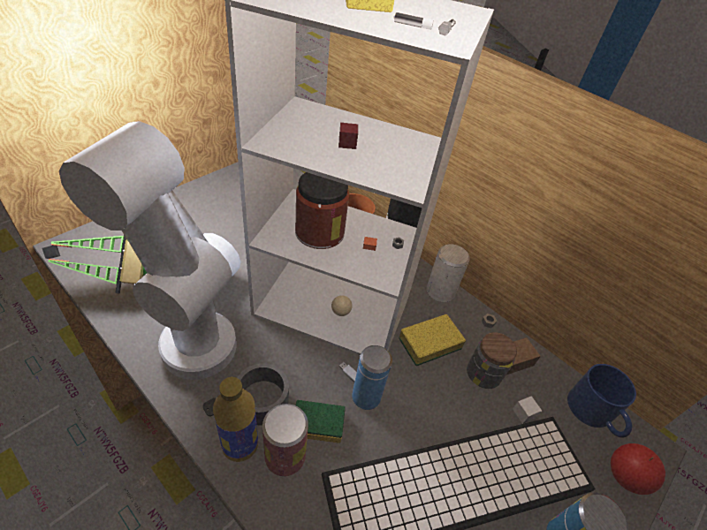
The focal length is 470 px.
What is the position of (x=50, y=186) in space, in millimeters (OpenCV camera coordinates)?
(-631, -163, 981)

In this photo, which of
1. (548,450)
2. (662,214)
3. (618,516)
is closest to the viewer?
(618,516)

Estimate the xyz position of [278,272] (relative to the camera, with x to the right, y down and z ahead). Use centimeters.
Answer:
(-16.2, 1.6, 102.0)

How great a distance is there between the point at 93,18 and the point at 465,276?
1.077 m

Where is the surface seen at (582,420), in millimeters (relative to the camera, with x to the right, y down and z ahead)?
(424, 289, 870)

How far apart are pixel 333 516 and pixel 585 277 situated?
779 millimetres

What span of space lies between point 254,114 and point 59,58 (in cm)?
46.0

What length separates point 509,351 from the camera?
0.847 metres

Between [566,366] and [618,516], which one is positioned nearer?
[618,516]

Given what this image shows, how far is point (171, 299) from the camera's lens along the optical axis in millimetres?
688

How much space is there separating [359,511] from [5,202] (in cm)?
88.7

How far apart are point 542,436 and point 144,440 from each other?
1244mm

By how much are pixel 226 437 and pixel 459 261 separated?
0.548 m

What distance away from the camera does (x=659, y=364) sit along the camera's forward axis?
42.15 inches

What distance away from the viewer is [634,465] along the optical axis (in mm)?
756

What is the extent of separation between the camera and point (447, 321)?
0.963 m

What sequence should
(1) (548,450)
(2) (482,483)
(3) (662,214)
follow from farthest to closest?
(3) (662,214), (1) (548,450), (2) (482,483)

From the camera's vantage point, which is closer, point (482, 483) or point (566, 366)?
point (482, 483)

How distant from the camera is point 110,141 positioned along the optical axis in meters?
0.600

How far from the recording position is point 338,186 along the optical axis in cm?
76.5

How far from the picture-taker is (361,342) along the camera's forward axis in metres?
0.934

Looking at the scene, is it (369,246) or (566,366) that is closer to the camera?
(369,246)

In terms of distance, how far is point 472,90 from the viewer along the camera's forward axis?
3.558 feet
